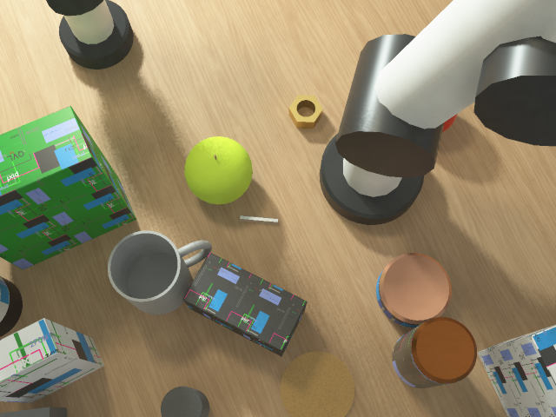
Euclidean the mug at x=153, y=270–the box at x=55, y=189 (inches): 7.4
distance camera to the mug at x=153, y=270 (inches): 30.8
the coaster at x=317, y=387 vs the box at x=55, y=189 closest: box
sensor-to-point at x=279, y=36 distance (inches): 35.0
